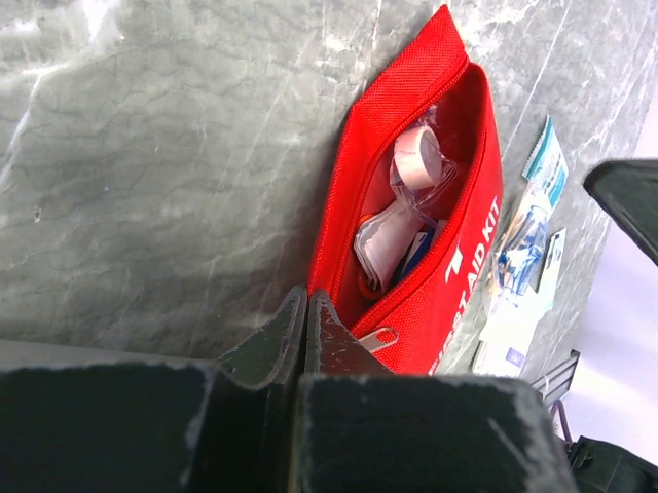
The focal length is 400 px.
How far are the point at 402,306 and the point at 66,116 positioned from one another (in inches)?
5.11

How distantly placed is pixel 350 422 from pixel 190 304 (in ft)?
0.455

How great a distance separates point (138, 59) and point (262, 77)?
0.046 m

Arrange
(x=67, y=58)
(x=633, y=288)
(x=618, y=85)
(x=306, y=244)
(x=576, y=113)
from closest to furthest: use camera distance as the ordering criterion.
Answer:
(x=67, y=58)
(x=306, y=244)
(x=576, y=113)
(x=618, y=85)
(x=633, y=288)

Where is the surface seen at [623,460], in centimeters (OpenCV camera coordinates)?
(29.8, 21.3, 40.2)

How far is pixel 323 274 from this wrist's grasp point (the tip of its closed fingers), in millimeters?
16

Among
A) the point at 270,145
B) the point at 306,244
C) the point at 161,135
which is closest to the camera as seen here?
the point at 161,135

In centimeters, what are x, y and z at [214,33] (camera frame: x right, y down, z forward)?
(-3.9, -7.4, 13.6)

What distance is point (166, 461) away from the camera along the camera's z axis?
0.097 ft

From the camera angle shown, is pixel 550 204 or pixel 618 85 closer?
pixel 550 204

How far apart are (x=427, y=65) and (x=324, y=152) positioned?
0.211 ft

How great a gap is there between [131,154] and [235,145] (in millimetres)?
38

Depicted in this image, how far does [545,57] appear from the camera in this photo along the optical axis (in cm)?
30.9

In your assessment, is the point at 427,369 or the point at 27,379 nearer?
the point at 27,379

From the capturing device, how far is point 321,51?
0.550 feet

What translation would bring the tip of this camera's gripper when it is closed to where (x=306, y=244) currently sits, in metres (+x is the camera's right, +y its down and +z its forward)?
(-0.004, -0.020, 0.042)

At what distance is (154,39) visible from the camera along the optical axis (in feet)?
0.408

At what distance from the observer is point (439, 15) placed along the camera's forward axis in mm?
190

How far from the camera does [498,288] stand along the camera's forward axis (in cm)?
33.2

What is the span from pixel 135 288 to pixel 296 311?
0.064 meters

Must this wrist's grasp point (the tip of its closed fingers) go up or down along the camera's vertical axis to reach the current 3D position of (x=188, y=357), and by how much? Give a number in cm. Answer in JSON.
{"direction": "down", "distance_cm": 2.7}

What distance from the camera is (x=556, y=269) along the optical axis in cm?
46.6

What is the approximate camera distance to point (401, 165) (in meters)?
0.201

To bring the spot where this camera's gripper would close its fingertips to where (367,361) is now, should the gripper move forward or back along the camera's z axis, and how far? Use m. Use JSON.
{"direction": "back", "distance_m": 0.067}

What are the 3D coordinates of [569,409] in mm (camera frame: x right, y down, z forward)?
(429, 284, 706)

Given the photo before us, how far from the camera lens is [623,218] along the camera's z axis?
0.538 feet

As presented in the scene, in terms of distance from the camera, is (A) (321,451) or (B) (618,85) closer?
(A) (321,451)
